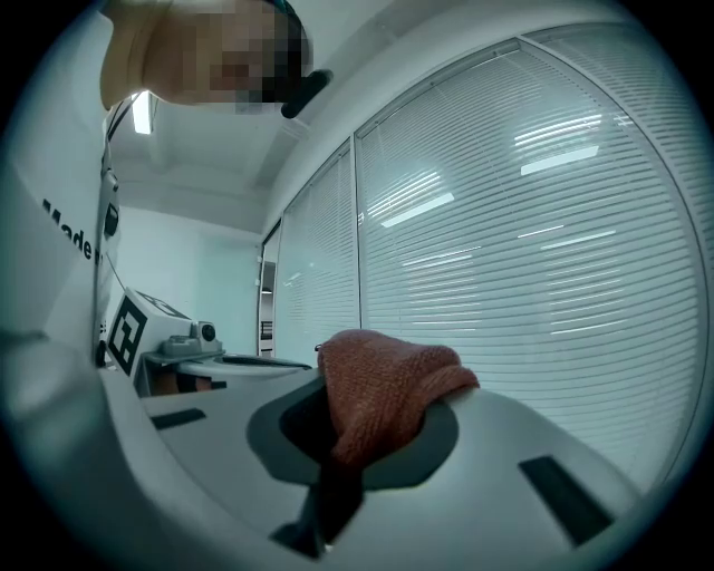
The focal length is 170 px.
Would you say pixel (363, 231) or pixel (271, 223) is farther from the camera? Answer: pixel (271, 223)
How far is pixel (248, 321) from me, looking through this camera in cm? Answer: 191.2
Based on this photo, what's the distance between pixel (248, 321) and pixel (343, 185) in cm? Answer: 199.9
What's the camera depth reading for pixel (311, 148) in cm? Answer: 116.8
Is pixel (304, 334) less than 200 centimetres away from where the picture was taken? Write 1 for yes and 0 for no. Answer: 1
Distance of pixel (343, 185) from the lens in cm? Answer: 82.8
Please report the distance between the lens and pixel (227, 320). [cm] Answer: 175.0
